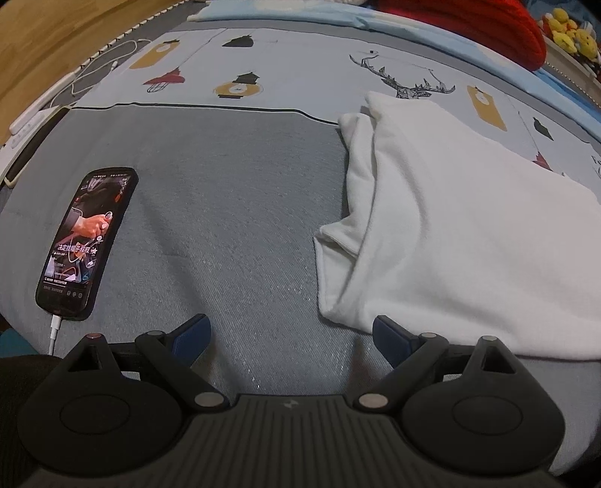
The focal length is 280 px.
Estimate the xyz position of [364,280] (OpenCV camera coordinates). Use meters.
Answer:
(0.048, 0.020, 0.180)

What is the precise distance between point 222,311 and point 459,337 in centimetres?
17.3

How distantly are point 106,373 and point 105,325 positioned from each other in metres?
0.158

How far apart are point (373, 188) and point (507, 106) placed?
44.4 cm

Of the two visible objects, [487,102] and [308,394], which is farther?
[487,102]

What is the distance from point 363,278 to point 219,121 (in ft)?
0.771

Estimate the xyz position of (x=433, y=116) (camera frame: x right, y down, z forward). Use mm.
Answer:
(160, -153, 261)

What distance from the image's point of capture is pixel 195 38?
0.421 metres

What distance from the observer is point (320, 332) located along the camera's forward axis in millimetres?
186

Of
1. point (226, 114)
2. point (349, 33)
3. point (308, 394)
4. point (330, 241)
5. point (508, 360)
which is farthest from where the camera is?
point (349, 33)

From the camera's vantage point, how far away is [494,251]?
0.188 m

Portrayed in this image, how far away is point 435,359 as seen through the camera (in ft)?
0.251

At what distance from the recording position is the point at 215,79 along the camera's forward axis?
331 mm

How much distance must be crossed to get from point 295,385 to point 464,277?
0.142 m

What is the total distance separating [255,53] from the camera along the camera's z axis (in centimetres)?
37.4

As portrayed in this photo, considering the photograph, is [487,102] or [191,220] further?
[487,102]

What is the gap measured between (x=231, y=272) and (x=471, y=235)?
190mm

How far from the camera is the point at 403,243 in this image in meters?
0.188

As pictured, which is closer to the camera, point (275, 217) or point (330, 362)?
point (330, 362)

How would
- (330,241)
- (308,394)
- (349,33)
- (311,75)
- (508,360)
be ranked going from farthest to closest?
1. (349,33)
2. (311,75)
3. (330,241)
4. (308,394)
5. (508,360)

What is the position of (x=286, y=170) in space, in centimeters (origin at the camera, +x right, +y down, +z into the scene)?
(-0.6, -7.5, 25.1)

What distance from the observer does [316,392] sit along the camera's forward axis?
6.53 inches

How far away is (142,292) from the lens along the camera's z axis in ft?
0.640
